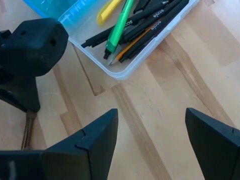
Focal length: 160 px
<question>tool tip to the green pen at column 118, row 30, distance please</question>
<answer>0.149 metres.</answer>
